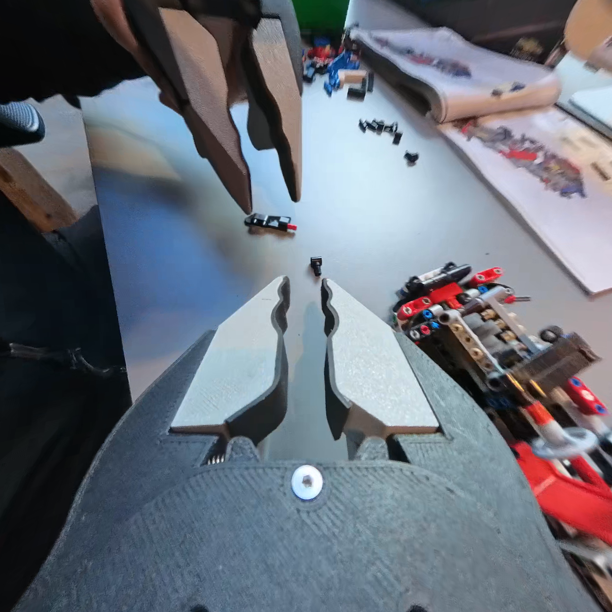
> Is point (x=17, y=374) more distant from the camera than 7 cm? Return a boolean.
true
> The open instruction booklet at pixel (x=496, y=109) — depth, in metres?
roughly 0.322 m
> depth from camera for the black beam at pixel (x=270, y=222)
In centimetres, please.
roughly 22.1 cm
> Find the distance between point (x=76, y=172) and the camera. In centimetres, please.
roughly 118.0 cm
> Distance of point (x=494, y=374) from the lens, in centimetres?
roughly 13.4 cm
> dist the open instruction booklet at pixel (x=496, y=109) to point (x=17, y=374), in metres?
roughly 0.532 m
